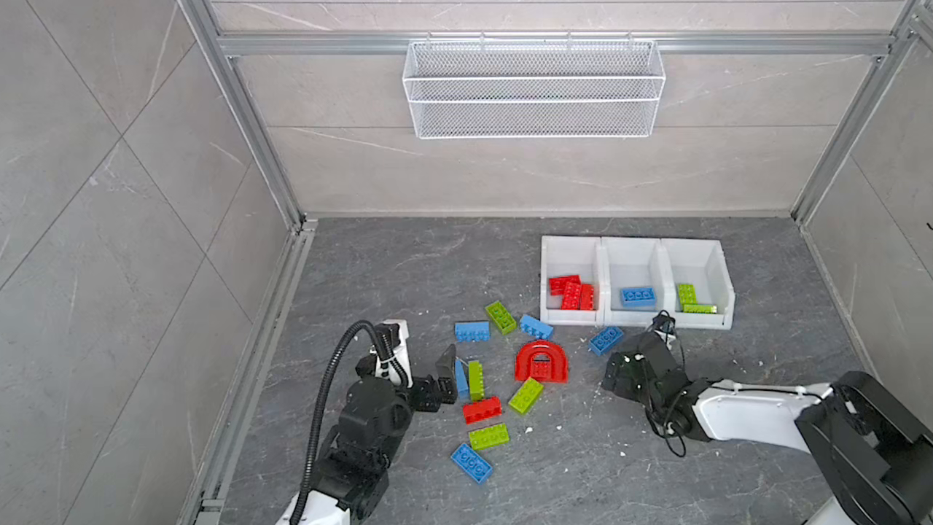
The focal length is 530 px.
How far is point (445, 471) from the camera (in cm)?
86.7
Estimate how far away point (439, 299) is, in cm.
108.1
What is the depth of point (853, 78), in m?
1.004
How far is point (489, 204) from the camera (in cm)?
125.2
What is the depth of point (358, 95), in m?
1.028
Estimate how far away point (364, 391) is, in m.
0.633
